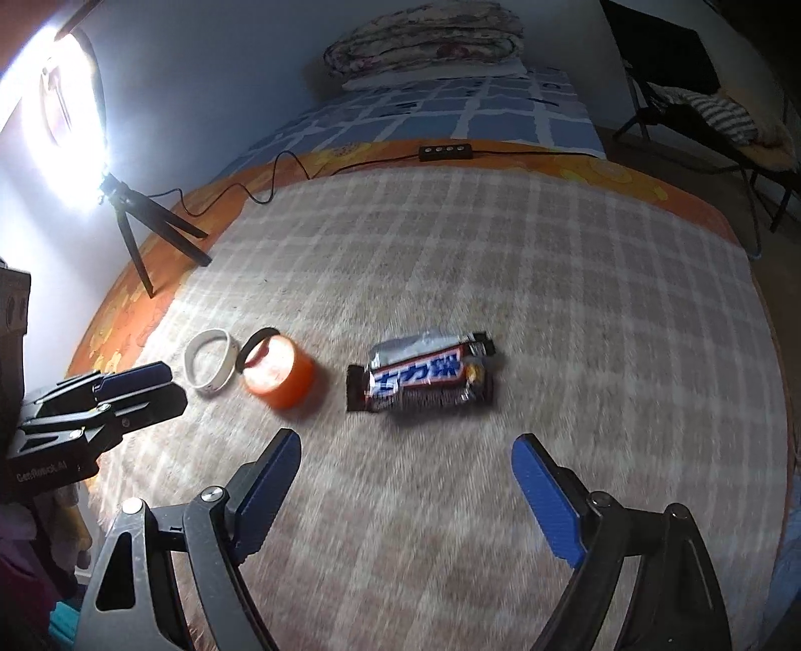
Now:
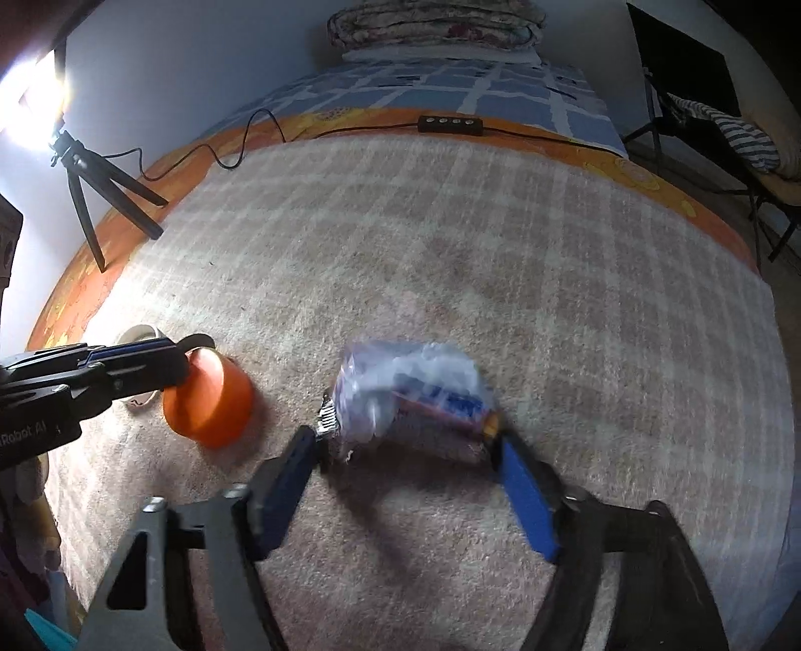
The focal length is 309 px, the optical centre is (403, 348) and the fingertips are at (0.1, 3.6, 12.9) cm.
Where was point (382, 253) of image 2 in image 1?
[400, 262]
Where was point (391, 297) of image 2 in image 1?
[409, 292]
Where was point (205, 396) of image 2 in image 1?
[277, 370]
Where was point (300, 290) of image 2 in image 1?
[343, 293]
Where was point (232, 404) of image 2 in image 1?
[296, 376]
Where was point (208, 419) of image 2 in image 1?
[279, 388]
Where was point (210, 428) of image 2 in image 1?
[280, 395]
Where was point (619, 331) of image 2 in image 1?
[582, 298]
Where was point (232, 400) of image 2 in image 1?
[296, 373]
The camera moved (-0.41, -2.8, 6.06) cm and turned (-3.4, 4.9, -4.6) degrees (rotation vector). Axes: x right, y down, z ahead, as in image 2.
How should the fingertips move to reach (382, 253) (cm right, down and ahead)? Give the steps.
Same point in image 1: (400, 262)
Lens distortion: small
With the camera's turn undone = (400, 262) rotated by (3.4, -4.9, 4.6) degrees = (381, 241)
Parallax in y = 241 - 253 = -12 px
Pixels from centre = 241 - 348 = -107 px
Depth = (focal length * move down - pixels from centre * move ahead) / parallax = (309 * (-2.8) - (-107) * 6.06) / (-12) = (-865.2 - (-648.42)) / (-12) = -216.78 / (-12) = 18.1 cm
Right of the camera ≈ -1.3 cm
Down from the camera ≈ -5.8 cm
Offset = (right, down, depth) - fingertips = (-1.3, -5.8, 18.1) - (0.1, 3.6, 12.9) = (-1.4, -9.4, 5.2) cm
Is that point where the fingertips would close? no
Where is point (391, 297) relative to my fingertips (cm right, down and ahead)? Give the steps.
Same point in image 1: (409, 292)
Lens distortion: small
With the camera's turn undone = (409, 292) rotated by (3.4, -4.9, 4.6) degrees = (388, 272)
Parallax in y = 272 - 297 = -25 px
Pixels from centre = 272 - 348 = -76 px
Depth = (focal length * move down - pixels from centre * move ahead) / parallax = (309 * (-2.8) - (-76) * 6.06) / (-25) = (-865.2 - (-460.56)) / (-25) = -404.64 / (-25) = 16.2 cm
Right of the camera = (x - centre x) * depth / focal length = (391 - 403) * 16.2 / 309 = -0.6 cm
Down from the camera = (y - centre y) * depth / focal length = (297 - 348) * 16.2 / 309 = -2.7 cm
Offset = (right, down, depth) - fingertips = (-0.6, -2.7, 16.2) - (0.1, 3.6, 12.9) = (-0.7, -6.3, 3.3) cm
Is that point where the fingertips would close? no
